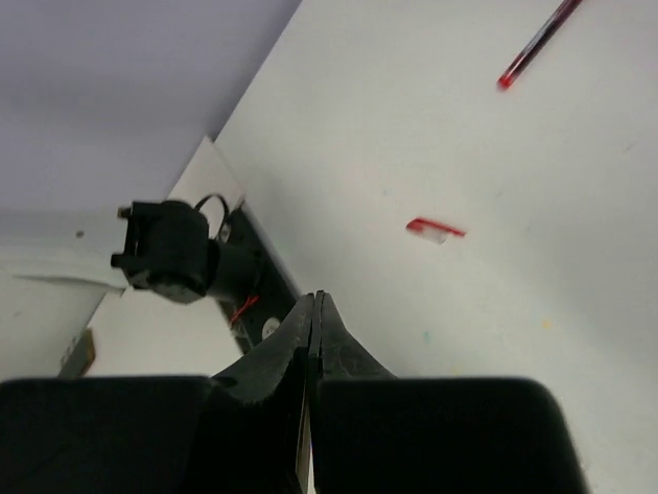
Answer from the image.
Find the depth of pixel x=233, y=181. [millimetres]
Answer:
565
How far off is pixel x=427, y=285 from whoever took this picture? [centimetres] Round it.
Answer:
32
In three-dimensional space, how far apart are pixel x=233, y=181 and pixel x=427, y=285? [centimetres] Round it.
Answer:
34
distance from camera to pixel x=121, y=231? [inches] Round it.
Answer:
14
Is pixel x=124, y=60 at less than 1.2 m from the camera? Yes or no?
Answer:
Yes
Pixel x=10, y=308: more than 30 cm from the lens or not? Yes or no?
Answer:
Yes
